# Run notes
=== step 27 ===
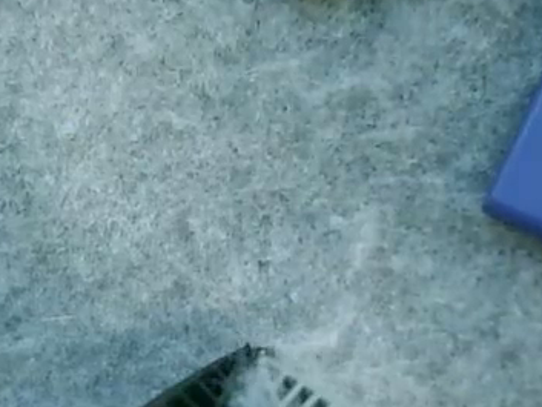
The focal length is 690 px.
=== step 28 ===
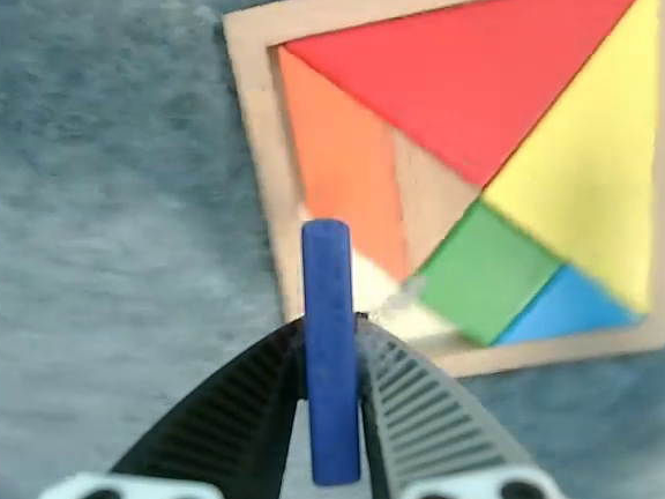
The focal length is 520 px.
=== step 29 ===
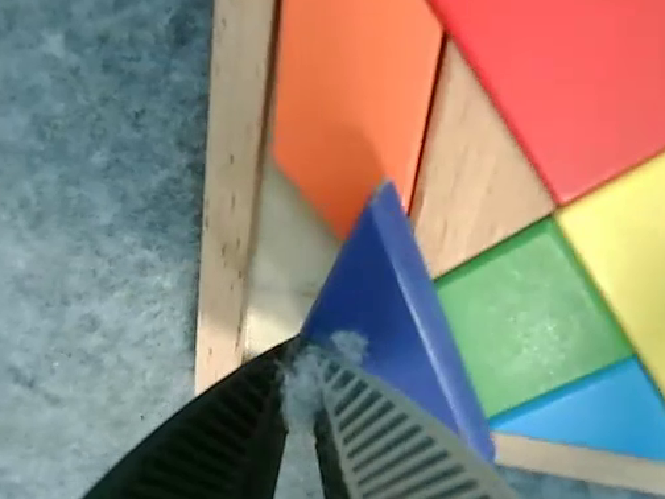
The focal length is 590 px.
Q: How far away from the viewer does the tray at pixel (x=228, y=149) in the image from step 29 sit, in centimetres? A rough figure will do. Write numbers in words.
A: Eleven centimetres.
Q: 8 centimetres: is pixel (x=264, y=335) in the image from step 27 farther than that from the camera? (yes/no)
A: Yes.
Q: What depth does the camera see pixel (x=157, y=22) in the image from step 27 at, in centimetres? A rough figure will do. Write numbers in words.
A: Fifteen centimetres.
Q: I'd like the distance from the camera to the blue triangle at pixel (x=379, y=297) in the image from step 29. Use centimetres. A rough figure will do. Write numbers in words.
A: Eleven centimetres.
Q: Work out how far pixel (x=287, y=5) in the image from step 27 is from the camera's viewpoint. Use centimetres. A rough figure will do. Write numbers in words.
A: Fourteen centimetres.
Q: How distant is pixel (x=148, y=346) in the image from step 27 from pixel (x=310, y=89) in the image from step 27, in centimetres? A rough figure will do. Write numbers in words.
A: Six centimetres.
